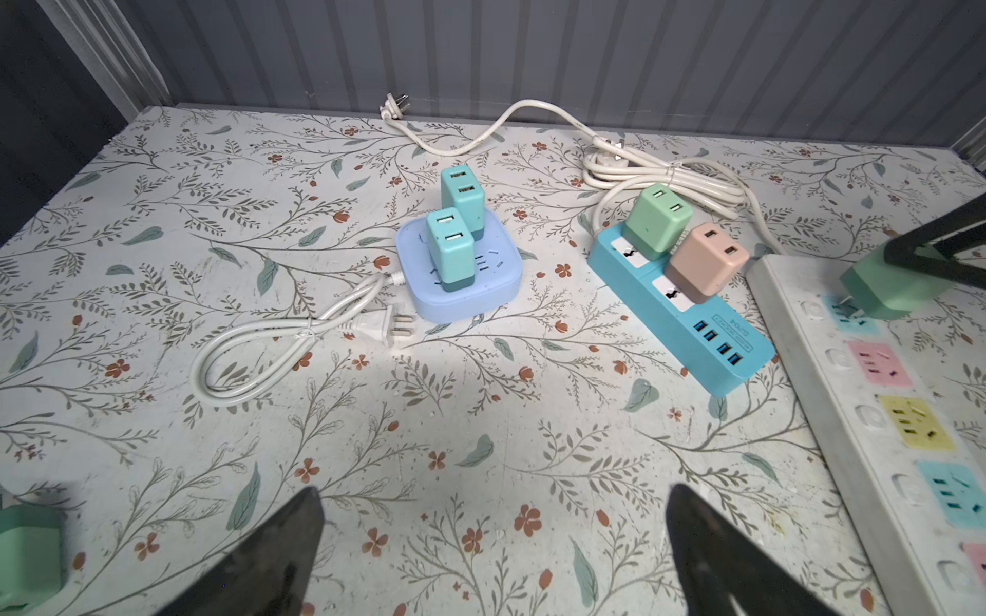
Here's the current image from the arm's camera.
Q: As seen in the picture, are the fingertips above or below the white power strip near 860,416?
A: Below
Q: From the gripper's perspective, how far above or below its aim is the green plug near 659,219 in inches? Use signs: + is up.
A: 1
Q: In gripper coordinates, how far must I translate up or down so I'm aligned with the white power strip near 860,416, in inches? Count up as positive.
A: -3
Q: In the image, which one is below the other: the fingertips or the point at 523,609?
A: The point at 523,609
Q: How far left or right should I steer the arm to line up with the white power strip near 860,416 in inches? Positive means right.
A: 10
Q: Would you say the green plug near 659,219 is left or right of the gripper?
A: right
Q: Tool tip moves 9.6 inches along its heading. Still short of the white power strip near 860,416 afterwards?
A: No
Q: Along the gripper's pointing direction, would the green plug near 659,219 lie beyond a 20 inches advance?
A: No
